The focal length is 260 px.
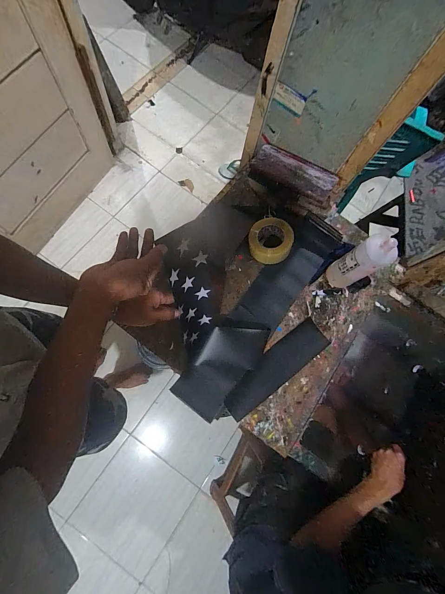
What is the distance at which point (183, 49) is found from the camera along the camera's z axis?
1.984m

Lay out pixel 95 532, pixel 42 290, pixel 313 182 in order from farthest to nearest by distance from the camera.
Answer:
pixel 95 532 > pixel 313 182 > pixel 42 290

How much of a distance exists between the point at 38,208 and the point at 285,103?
118.3 centimetres

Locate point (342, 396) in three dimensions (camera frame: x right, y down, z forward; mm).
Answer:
(517, 427, 1140)

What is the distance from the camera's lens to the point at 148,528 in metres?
1.161

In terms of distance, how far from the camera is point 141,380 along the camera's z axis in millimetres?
1289

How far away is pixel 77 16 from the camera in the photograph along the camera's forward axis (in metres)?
1.031

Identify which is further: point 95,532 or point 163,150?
point 163,150

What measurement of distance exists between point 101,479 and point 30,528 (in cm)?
115.6

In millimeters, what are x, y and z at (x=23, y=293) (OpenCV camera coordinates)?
(-282, -5, 375)

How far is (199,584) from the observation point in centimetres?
108.2

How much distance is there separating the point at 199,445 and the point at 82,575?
0.661 m

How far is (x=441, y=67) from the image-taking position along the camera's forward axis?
1.637 feet

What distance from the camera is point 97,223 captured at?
1.500 m

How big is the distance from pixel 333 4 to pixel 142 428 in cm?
152.8

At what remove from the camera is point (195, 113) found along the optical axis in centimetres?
176.0

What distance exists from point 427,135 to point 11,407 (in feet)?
3.594

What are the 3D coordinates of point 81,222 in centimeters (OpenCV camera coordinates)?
(-79.7, -42.0, 149.2)

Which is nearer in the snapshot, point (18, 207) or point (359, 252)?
point (359, 252)

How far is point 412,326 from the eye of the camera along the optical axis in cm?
109.8

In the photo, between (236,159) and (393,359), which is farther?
(236,159)

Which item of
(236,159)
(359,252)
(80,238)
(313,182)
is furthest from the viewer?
(236,159)

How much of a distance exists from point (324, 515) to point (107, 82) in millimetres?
2088
